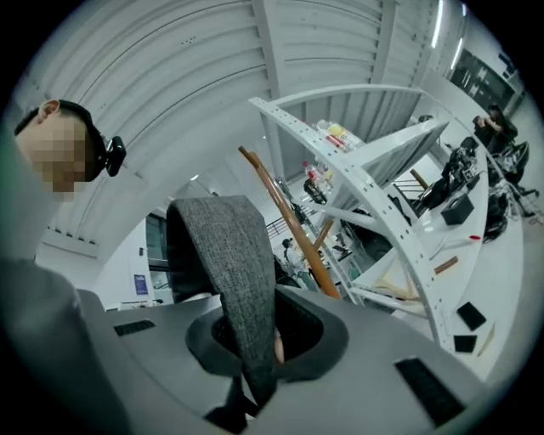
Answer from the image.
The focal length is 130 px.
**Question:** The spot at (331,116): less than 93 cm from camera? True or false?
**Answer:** true

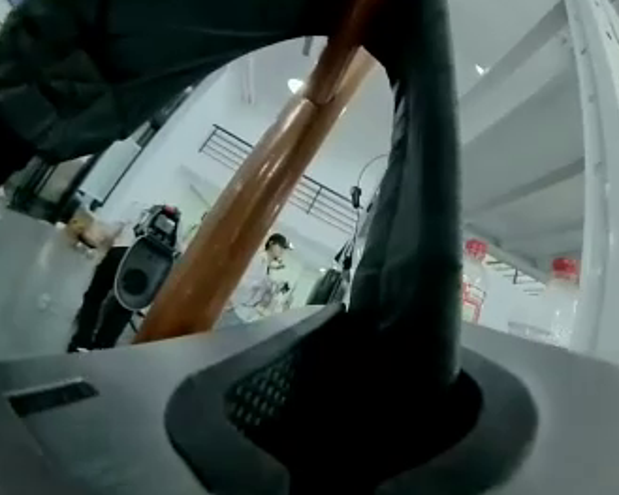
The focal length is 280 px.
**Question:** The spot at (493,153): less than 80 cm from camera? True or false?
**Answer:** true

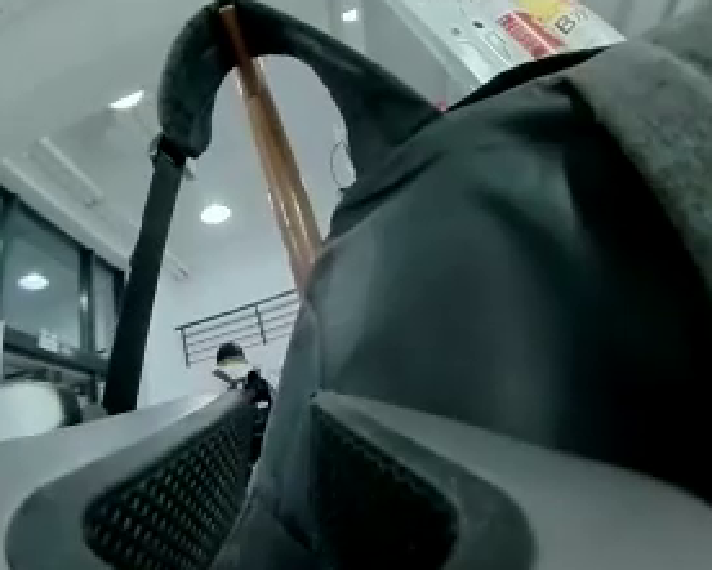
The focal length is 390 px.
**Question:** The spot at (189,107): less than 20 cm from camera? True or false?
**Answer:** false

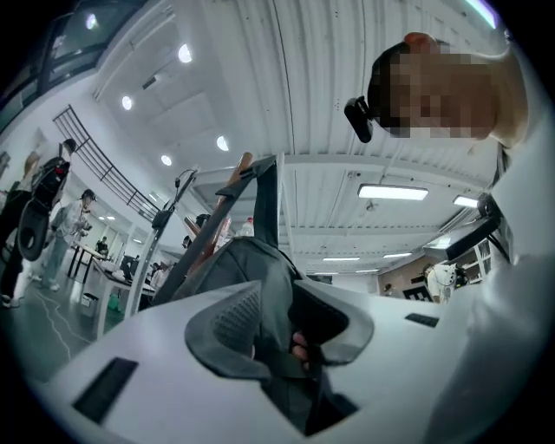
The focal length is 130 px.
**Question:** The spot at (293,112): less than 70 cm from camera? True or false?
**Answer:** false

